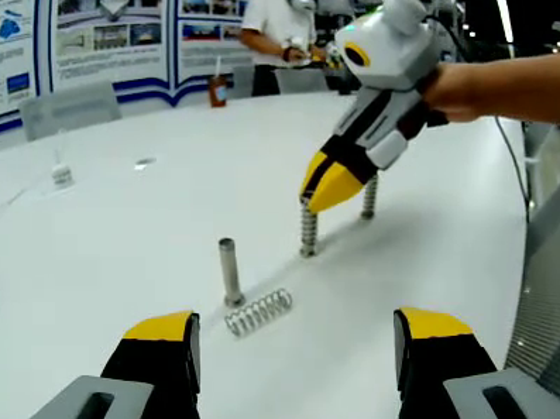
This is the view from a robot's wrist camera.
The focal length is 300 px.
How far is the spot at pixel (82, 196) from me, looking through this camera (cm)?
39.2 centimetres
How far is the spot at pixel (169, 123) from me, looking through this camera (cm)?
85.3 centimetres
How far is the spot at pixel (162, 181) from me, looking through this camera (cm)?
44.8 centimetres
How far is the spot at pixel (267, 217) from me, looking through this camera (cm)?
35.6 centimetres
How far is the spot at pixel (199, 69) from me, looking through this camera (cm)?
230.4 centimetres
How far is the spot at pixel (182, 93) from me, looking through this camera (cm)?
229.7 centimetres
